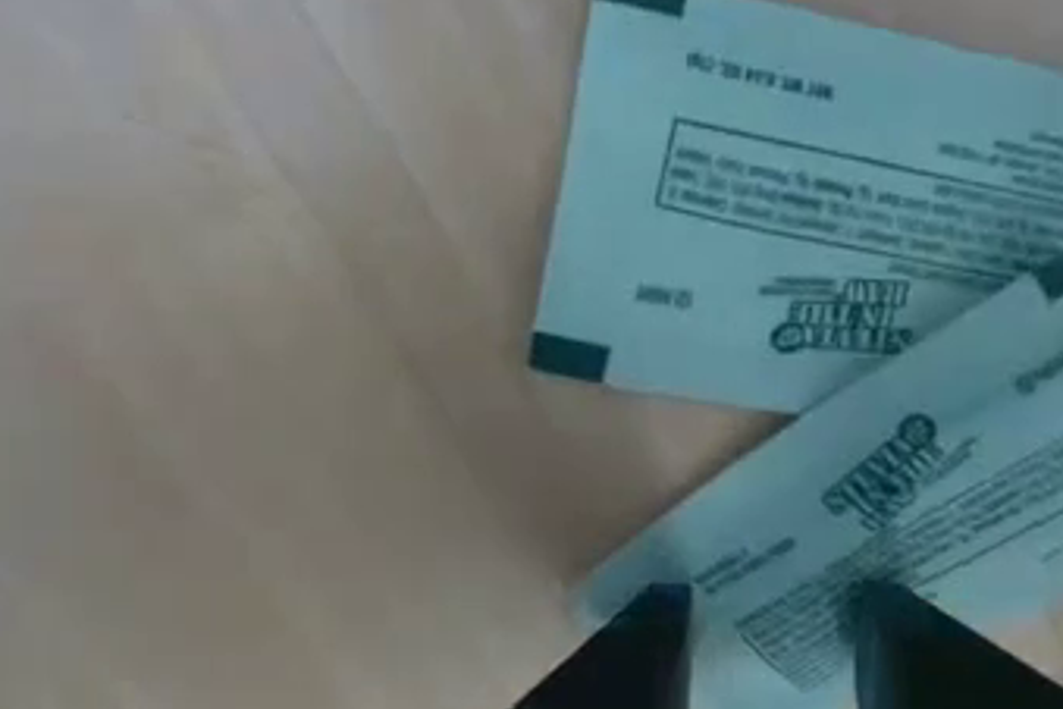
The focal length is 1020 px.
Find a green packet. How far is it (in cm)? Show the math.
Position in the image: (829, 174)
Edge pixels: (867, 371), (926, 41)
Span in pixels = sqrt((926 - 867)**2 + (371 - 41)**2) = 335 px
True span ~ 2.8 cm
Distance = focal length * true span / span in pixels = 1020 * 2.8 / 335 = 8.5 cm
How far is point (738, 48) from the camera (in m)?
0.077
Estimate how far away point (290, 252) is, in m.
0.081
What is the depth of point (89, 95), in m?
0.074
